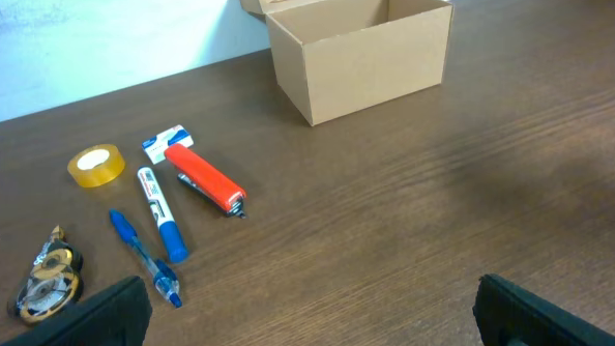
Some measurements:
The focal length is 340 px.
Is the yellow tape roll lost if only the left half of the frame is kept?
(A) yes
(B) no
B
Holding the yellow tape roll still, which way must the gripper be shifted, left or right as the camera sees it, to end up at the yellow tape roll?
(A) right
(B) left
B
